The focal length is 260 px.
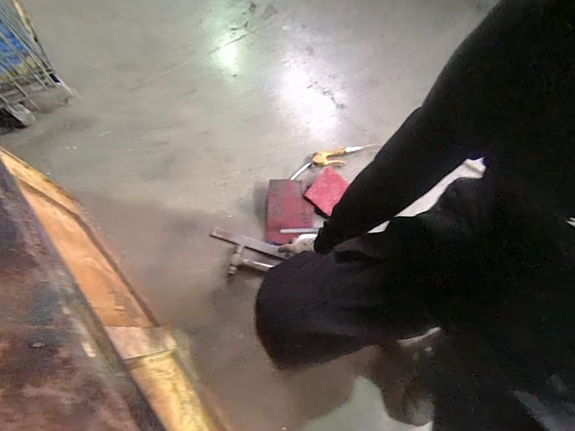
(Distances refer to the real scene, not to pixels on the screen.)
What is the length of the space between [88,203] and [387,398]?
1038 mm

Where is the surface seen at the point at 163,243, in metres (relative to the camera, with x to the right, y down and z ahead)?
(-0.374, 0.083, 0.781)

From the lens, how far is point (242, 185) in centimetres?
89.3

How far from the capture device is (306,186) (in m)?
0.872

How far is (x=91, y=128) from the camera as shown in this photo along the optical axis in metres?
0.932

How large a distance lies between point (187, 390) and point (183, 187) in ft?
1.893

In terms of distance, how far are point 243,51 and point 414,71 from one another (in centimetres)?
68.8

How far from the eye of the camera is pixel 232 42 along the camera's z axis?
1075mm

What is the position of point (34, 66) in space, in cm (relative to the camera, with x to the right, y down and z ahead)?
(-75.4, -44.4, 77.7)

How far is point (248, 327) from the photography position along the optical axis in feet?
2.368

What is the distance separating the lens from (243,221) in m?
0.833

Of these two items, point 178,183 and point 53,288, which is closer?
point 53,288

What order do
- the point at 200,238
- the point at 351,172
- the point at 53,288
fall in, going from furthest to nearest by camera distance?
the point at 351,172
the point at 200,238
the point at 53,288

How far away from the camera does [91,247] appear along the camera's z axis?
65.8 centimetres

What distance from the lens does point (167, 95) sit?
100.0 centimetres

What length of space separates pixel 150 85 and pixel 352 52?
827mm

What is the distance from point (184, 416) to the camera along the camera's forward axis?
480mm

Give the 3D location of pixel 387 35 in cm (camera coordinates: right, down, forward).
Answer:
(46.0, -82.7, 119.6)

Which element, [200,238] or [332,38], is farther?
[332,38]

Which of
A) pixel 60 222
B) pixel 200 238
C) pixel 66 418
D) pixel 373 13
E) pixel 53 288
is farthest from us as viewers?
pixel 373 13

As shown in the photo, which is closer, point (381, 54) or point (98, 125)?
point (98, 125)

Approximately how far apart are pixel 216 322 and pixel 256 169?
505 millimetres

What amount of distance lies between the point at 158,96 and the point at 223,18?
1.408 ft
